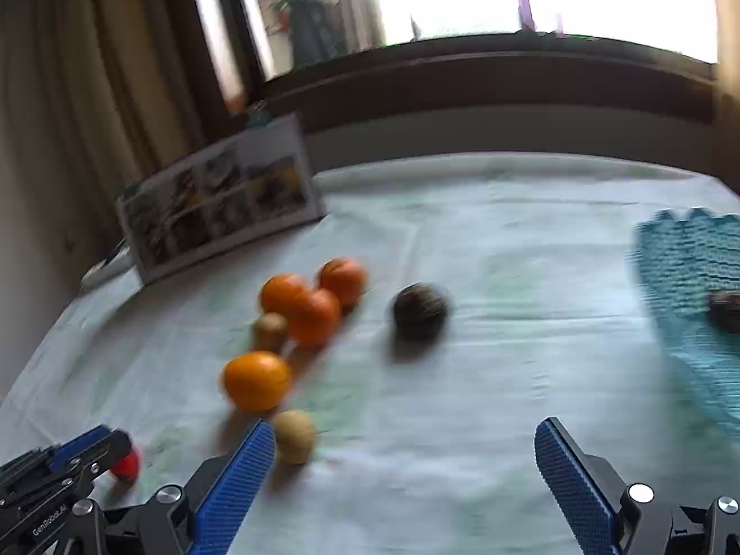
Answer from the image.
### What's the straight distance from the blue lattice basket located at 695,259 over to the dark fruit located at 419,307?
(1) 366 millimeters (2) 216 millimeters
(2)

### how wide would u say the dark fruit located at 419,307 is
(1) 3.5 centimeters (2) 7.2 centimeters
(1)

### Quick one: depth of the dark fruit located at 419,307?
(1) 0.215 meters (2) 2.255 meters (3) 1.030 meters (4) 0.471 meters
(1)

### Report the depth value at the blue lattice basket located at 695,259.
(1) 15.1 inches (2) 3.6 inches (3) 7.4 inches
(3)

